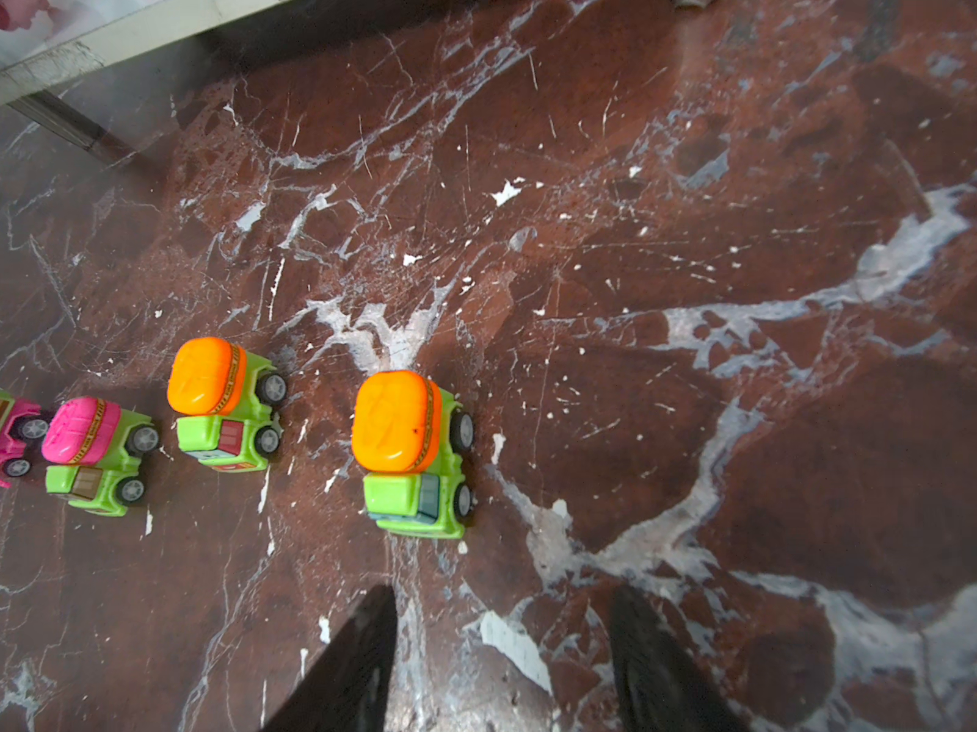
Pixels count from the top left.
1. If a vertical line is drawn on the image halfway between the orange-topped car near (412, 425) and the pink-and-green car near (99, 440), is the orange-topped car near (412, 425) to its left or right?
(1) left
(2) right
2
2. If the pink-and-green car near (99, 440) tows the orange-topped car near (412, 425) behind it, which way is the pair heading in the image, left or right?
(1) right
(2) left
2
3. Is the sign of range_to(the orange-topped car near (412, 425)) minus range_to(the pink-and-green car near (99, 440)) negative or positive?
(1) negative
(2) positive
1
